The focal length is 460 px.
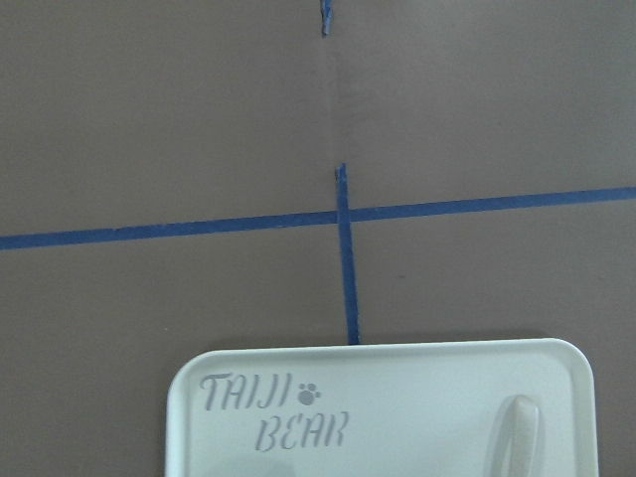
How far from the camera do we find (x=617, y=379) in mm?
361

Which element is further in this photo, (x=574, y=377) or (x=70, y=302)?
(x=574, y=377)

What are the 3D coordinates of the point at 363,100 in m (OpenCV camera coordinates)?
(0.035, -0.110, 0.363)

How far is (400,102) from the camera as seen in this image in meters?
0.366

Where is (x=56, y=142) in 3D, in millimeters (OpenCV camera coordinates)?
(-190, -72, 334)

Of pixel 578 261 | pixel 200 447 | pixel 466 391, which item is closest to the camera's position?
pixel 200 447

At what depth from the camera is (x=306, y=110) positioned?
0.357m

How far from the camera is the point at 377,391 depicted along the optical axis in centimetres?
33.8

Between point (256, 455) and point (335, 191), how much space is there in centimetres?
19.9

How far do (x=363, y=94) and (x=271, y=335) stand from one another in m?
0.198

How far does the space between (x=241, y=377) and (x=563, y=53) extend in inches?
14.49

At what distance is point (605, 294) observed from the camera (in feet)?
1.207

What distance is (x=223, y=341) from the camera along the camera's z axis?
333mm

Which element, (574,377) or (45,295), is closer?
(45,295)

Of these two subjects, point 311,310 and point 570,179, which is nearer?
point 311,310

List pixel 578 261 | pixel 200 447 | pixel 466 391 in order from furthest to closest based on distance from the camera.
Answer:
1. pixel 578 261
2. pixel 466 391
3. pixel 200 447

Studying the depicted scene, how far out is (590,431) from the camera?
346 millimetres

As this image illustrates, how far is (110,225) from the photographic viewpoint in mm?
333

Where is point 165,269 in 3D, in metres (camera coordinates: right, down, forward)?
(-0.110, 0.021, 0.334)

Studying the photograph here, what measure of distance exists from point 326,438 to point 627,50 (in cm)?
40.4

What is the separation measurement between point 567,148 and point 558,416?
0.212 metres

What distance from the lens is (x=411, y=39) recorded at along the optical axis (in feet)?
1.222

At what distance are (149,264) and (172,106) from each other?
119 mm
